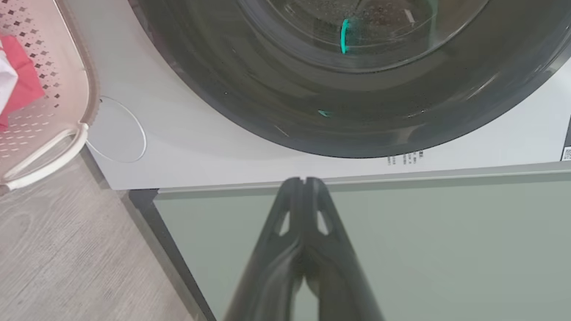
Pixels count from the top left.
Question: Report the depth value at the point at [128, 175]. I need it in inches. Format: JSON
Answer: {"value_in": 24.5}

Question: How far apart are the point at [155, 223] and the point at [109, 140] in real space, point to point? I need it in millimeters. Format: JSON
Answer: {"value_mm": 223}

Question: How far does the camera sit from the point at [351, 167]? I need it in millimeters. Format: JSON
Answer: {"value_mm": 509}

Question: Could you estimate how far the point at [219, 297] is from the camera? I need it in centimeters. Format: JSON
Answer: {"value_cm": 78.6}

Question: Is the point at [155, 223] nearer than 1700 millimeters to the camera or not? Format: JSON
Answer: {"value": true}

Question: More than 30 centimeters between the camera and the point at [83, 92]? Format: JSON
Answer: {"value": true}

